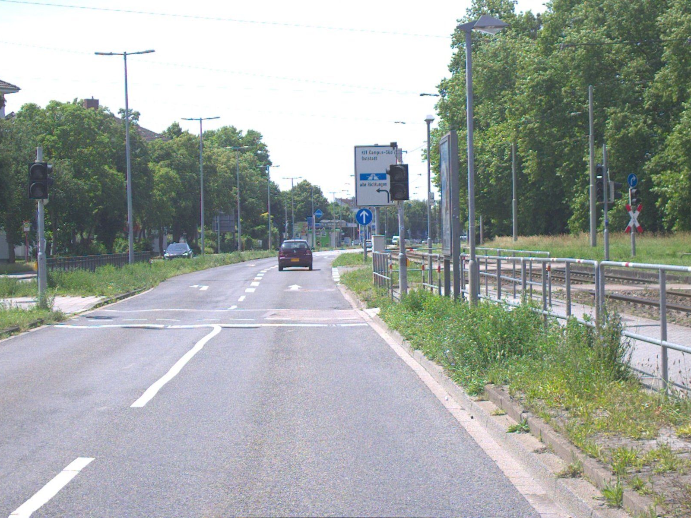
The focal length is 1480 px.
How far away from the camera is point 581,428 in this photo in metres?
9.59

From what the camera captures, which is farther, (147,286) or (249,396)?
(147,286)

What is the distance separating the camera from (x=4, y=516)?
7893 mm

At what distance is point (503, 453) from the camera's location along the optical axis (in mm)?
10228

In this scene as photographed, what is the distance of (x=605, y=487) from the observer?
8.02 metres

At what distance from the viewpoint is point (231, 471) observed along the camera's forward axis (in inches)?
373

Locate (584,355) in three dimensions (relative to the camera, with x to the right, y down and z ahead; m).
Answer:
(1.84, 0.74, 11.44)

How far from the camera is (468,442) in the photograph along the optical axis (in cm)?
1075

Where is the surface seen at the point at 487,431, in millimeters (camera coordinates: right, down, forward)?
(1088, 1316, 11365)

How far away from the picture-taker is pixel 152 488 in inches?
348

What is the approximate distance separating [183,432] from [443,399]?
10.1 ft

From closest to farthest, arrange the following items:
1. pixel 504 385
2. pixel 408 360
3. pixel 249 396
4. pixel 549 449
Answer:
pixel 549 449, pixel 504 385, pixel 249 396, pixel 408 360

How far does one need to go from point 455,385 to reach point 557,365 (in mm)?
2111

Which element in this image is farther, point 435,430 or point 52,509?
point 435,430

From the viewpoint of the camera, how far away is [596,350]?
39.6 feet

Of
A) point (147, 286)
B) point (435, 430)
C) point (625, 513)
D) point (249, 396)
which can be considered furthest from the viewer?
point (147, 286)

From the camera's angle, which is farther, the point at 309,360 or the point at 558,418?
the point at 309,360

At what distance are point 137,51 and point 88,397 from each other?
44.1m

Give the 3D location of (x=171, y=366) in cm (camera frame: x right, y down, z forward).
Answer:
(-203, 125, 1723)

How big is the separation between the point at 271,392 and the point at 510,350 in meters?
2.37

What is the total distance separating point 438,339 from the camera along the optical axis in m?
17.9

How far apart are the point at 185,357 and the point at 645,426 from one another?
991 cm

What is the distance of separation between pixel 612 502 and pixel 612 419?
2370 mm
